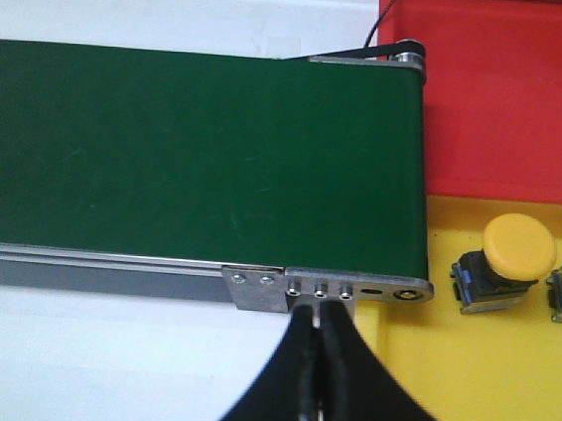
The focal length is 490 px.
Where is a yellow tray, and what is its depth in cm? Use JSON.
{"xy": [523, 384], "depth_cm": 29.7}
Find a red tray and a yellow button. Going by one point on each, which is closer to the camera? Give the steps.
Red tray: at (530, 108), depth ~ 40.0 cm
Yellow button: at (519, 247), depth ~ 25.8 cm
Comparison: 25.8 < 40.0
Closer to the camera: yellow button
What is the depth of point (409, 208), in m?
0.279
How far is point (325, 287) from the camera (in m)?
0.264
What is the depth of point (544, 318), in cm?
31.9
